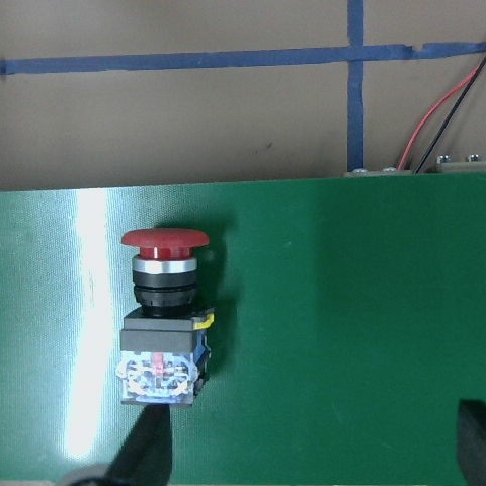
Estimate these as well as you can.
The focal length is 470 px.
Measured at the fingertips, my distance to the red button seen at (160, 243) is 4 inches.
